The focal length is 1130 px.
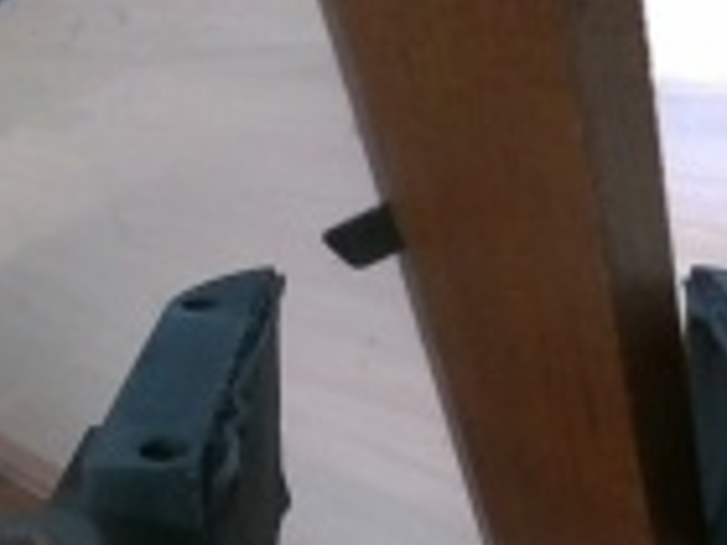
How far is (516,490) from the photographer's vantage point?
9.4 cm

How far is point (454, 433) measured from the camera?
9.7 cm

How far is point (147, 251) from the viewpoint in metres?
0.140

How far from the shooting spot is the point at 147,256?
140 millimetres

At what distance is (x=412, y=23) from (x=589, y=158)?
0.046ft

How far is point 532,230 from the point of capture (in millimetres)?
77

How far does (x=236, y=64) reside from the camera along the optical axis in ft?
0.302

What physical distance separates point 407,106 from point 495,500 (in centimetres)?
3.8

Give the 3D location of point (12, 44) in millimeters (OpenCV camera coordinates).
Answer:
(-41, -27, 133)

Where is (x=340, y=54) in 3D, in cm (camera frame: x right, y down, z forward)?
(-0.2, -1.5, 7.9)

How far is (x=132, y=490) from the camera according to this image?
0.072m

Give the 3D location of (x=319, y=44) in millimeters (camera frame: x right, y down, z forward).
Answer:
(-3, -16, 82)

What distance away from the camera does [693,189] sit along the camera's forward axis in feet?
0.994

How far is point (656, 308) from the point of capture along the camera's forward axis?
8.3cm

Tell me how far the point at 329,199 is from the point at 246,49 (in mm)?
14
